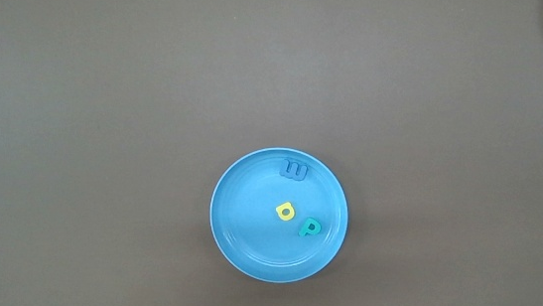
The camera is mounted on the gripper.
For the blue plate near (278, 202), the width is 0.197 meters.
The camera sees the blue plate near (278, 202) at a depth of 0.570 meters.
